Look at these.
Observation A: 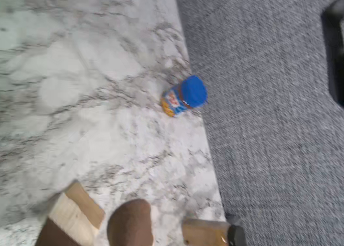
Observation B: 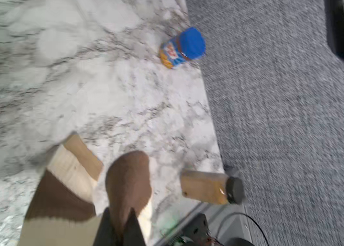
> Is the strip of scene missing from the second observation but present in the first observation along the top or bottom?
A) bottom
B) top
B) top
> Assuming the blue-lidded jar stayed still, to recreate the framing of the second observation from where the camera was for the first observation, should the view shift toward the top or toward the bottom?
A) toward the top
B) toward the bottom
B) toward the bottom
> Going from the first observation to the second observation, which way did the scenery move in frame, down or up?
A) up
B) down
A) up
